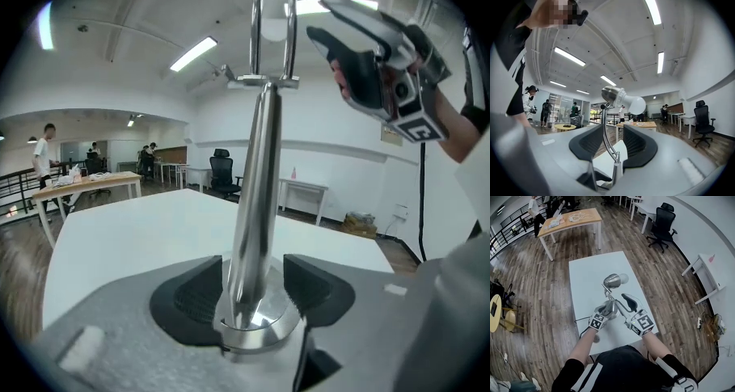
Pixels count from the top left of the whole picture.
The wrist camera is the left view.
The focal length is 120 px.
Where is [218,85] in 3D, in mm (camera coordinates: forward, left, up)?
(2733, 793, 3167)

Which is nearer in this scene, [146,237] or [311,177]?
[146,237]

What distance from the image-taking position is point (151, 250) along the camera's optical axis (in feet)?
0.740

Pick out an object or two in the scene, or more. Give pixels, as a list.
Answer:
- thin silver pole (258, 185)

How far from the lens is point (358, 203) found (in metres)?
1.739

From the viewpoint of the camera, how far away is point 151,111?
2.454m

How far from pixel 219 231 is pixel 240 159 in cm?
288.8

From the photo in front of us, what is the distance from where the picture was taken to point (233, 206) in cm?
51.1

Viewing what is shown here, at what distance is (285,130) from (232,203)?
2.344m

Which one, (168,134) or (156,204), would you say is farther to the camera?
(168,134)

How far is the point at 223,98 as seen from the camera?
2810 mm

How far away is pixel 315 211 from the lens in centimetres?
229.8

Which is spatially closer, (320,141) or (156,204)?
(156,204)

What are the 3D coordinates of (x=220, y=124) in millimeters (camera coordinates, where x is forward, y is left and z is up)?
(3057, 697, 1965)

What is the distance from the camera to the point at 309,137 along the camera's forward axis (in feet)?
6.575

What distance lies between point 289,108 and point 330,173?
1.521m

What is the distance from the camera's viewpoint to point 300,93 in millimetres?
1826

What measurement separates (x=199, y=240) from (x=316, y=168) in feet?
7.939
